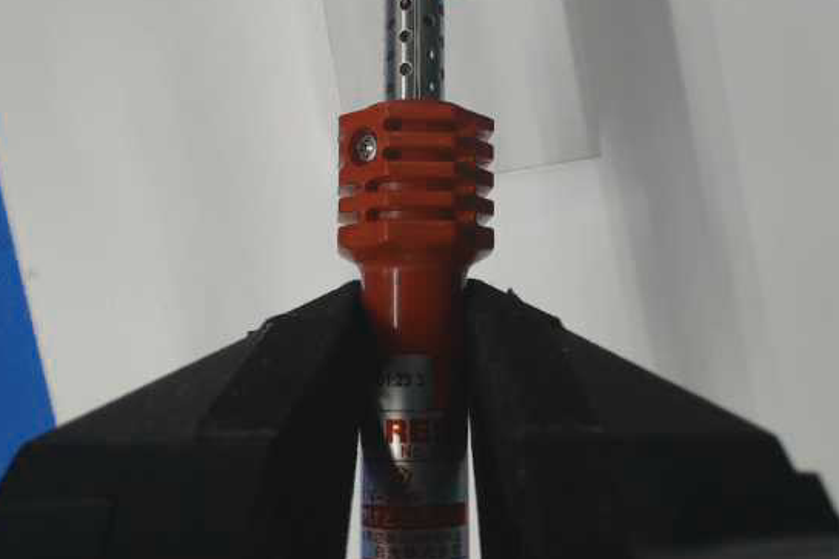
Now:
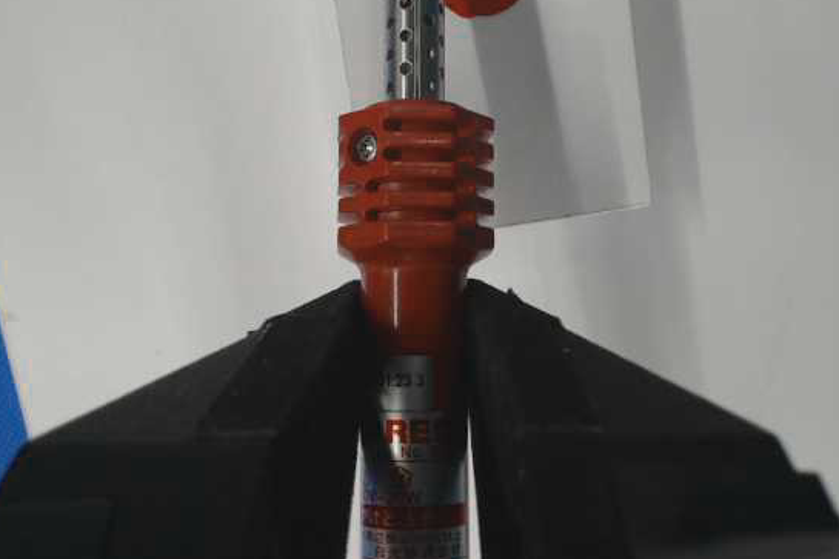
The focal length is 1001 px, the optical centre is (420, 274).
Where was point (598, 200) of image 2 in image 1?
[556, 152]
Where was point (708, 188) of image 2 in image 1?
[658, 147]
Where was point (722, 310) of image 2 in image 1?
[675, 257]
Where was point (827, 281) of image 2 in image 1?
[768, 229]
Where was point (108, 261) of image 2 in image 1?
[121, 222]
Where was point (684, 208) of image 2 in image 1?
[636, 165]
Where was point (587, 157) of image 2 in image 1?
[545, 114]
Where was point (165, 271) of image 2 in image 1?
[172, 231]
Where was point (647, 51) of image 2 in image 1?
[598, 26]
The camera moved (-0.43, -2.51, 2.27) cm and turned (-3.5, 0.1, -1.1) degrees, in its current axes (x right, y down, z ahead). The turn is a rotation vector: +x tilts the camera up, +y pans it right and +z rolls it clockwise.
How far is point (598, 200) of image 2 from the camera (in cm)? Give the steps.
In image 1: (556, 152)
Lens distortion: small
Corrected for the turn = (556, 152) rotated by (3.5, -0.1, 1.1) degrees = (558, 92)
Disparity in y = 92 - 200 = -108 px
Pixels from centre = 92 - 274 = -182 px
Depth = (focal length · move down - pixels from centre · move ahead) / disparity = (1001 · (-2.51) - (-182) · 2.27) / (-108) = (-2512.51 - (-413.14)) / (-108) = -2099.37 / (-108) = 19.4 cm
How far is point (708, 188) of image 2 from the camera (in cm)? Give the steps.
In image 1: (658, 147)
Lens distortion: small
Corrected for the turn = (658, 147) rotated by (3.5, -0.1, 1.1) degrees = (661, 89)
Disparity in y = 89 - 188 = -99 px
Pixels from centre = 89 - 274 = -185 px
Depth = (focal length · move down - pixels from centre · move ahead) / disparity = (1001 · (-2.51) - (-185) · 2.27) / (-99) = (-2512.51 - (-419.95)) / (-99) = -2092.56 / (-99) = 21.1 cm
